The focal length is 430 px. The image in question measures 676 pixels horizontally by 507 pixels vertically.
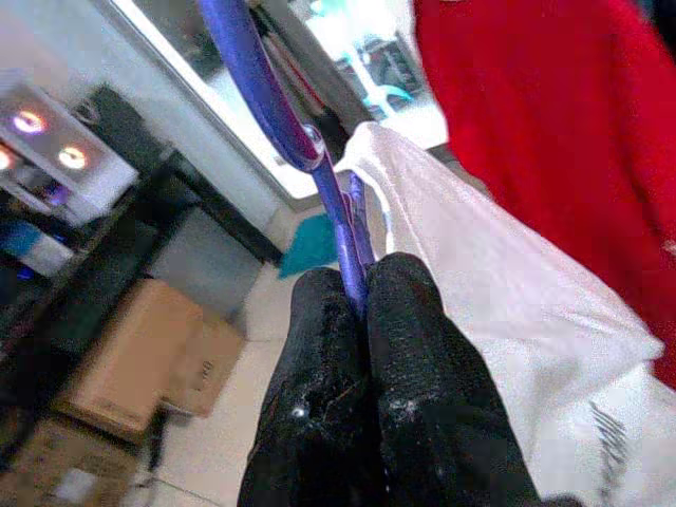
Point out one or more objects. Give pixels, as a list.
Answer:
- purple plastic hanger [277, 117]

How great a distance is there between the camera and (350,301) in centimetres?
8.1

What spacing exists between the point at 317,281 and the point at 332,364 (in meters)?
0.026

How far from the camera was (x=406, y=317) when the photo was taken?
68mm

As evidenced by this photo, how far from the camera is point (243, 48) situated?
63 millimetres

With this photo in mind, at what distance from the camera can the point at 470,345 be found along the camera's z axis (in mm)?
68

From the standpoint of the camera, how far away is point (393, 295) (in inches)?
2.89

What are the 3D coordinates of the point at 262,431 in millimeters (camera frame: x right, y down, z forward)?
(-11, 26, 61)

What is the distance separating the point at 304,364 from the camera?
2.47 inches

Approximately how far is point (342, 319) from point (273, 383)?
1.6cm

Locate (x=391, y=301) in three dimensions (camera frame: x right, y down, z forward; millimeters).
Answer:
(8, 9, 72)

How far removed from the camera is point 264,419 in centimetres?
6.1

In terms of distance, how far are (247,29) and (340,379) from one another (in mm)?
54

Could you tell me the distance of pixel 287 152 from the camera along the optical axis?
0.238 ft
